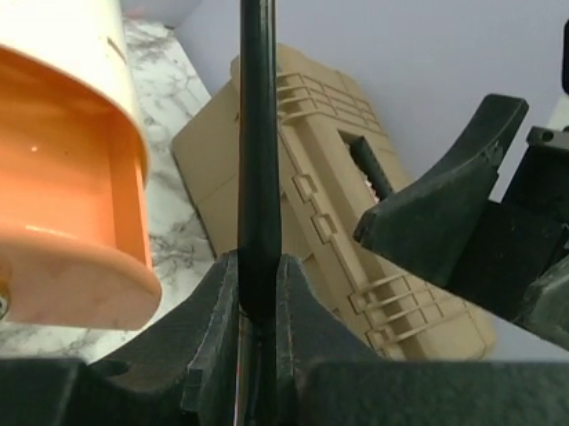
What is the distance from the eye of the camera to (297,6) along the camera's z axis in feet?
2.763

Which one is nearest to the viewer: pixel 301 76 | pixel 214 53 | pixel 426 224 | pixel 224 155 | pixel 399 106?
pixel 426 224

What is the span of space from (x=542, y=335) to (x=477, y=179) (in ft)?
0.323

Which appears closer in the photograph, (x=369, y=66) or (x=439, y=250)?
(x=439, y=250)

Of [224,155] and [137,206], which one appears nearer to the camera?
[137,206]

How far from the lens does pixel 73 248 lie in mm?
228

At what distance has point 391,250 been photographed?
221 mm

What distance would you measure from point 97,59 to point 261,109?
20.2 cm

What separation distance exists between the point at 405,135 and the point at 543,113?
7.40 inches

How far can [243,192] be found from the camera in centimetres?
14.0

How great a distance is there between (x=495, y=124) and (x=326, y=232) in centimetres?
31.9

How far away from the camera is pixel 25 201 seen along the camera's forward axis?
0.304m

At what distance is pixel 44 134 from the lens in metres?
0.336

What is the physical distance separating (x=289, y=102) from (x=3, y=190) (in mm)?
367

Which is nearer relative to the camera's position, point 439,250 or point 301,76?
point 439,250

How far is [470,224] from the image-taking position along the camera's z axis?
0.832 feet

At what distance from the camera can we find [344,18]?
0.810 metres

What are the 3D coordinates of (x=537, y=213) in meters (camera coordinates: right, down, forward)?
(0.121, 0.000, 0.258)

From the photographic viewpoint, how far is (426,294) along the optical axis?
57.3 cm

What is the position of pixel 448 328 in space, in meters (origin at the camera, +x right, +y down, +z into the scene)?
(0.173, 0.122, 0.574)

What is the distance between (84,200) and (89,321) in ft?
0.268

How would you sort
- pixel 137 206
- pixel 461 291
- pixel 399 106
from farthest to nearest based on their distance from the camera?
pixel 399 106
pixel 137 206
pixel 461 291

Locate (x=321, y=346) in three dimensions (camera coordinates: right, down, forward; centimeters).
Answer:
(0.6, 2.1, 8.5)
